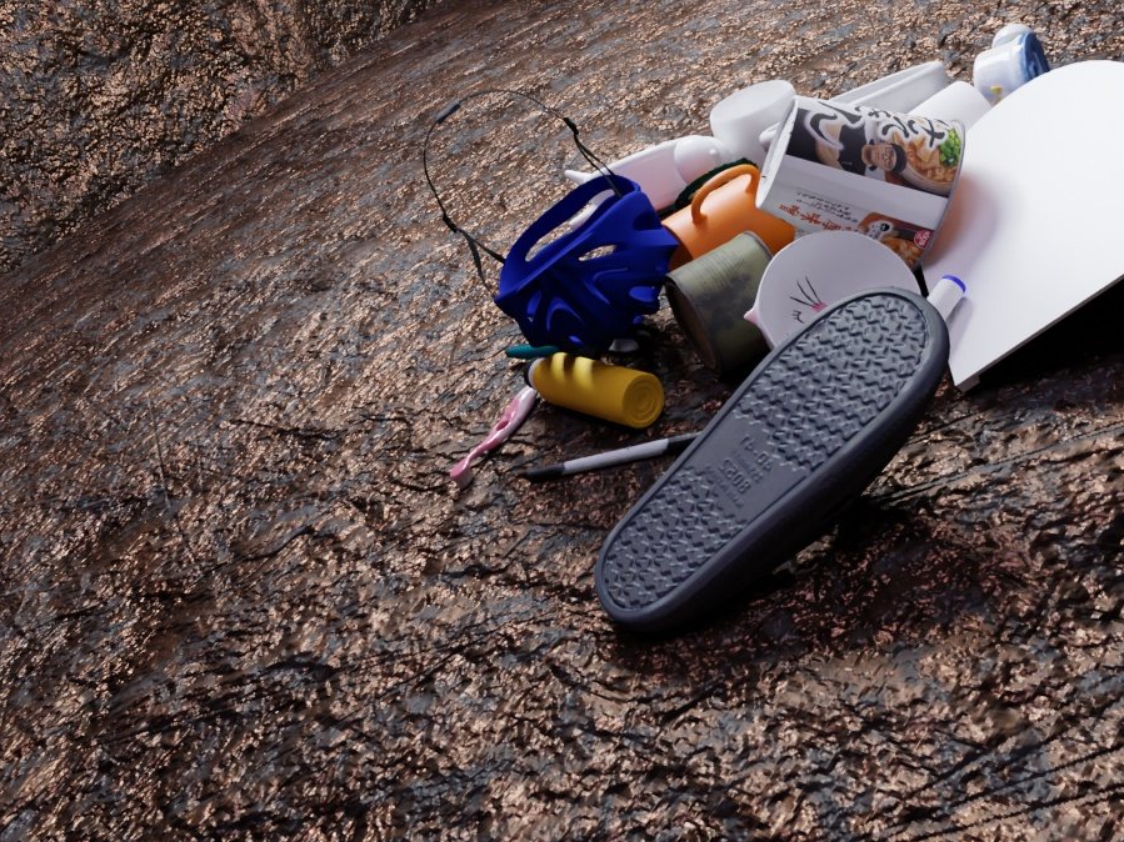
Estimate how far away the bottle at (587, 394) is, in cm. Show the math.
Edge pixels: (527, 371), (664, 405)
Actual span across the line of sight ≈ 11.3 cm
Apparent span = sqrt((664 - 527)^2 + (405 - 371)^2) = 141 px
Focal length ≈ 1150 px
Distance = focal length * actual span / apparent span = 1150 * 11.3 / 141 = 92.2 cm
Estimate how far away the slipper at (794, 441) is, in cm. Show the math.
Edge pixels: (927, 302), (622, 626)
Actual span across the line of sight ≈ 27.1 cm
Apparent span = sqrt((927 - 622)^2 + (626 - 302)^2) = 445 px
Distance = focal length * actual span / apparent span = 1150 * 27.1 / 445 = 70.0 cm
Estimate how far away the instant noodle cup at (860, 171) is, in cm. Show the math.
Edge pixels: (769, 147), (950, 200)
Actual span across the line of sight ≈ 14.2 cm
Apparent span = sqrt((950 - 769)^2 + (200 - 147)^2) = 189 px
Distance = focal length * actual span / apparent span = 1150 * 14.2 / 189 = 86.4 cm
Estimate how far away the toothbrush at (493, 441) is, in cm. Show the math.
Edge pixels: (535, 390), (455, 482)
Actual span across the line of sight ≈ 10.2 cm
Apparent span = sqrt((535 - 455)^2 + (482 - 390)^2) = 122 px
Distance = focal length * actual span / apparent span = 1150 * 10.2 / 122 = 96.1 cm
